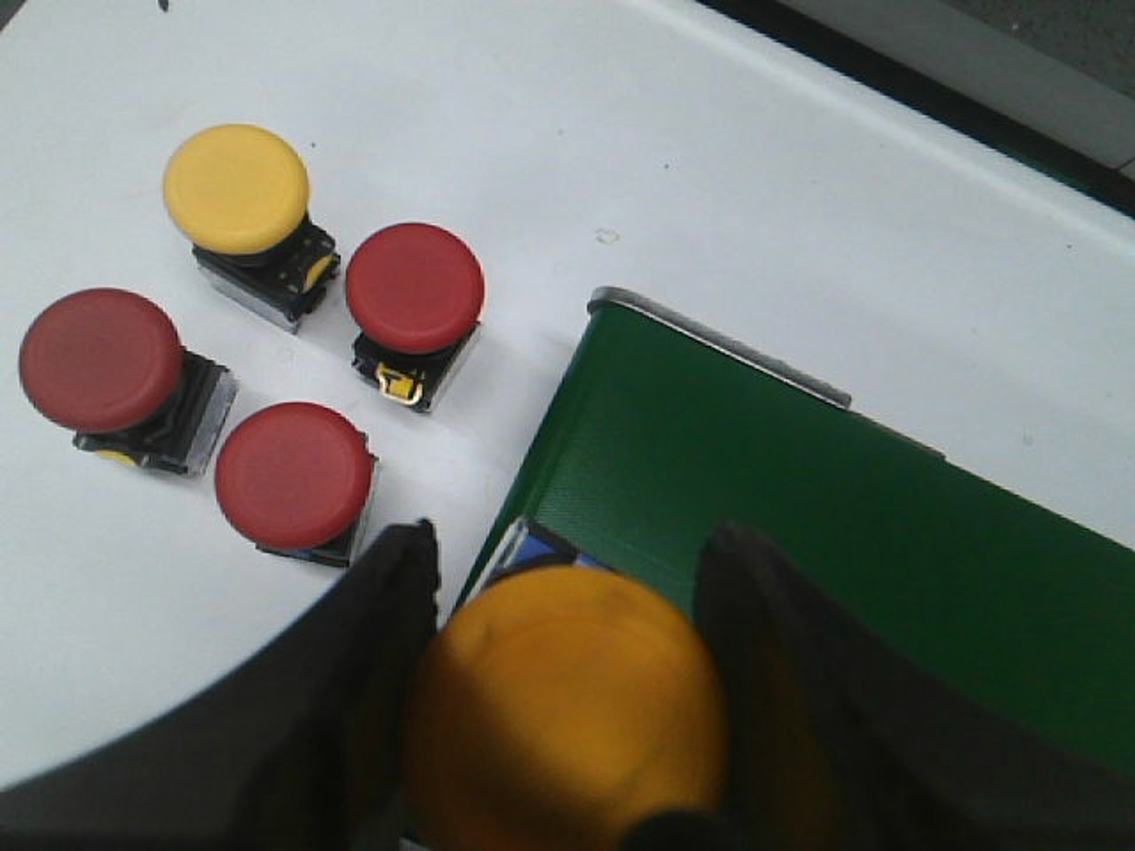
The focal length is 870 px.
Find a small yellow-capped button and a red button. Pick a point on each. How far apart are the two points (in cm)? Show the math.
Small yellow-capped button: pixel (238, 190), depth ≈ 23.9 cm
Red button: pixel (100, 353), depth ≈ 22.2 cm
Offset in the image plane ≈ 5.3 cm
Depth offset = 23.9 - 22.2 = 1.7 cm
Distance = √(offset in the image plane² + depth offset²) = √(5.3² + 1.7²) = 5.6 cm
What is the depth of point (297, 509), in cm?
22.0
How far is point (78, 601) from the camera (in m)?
0.27
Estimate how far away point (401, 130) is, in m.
0.33
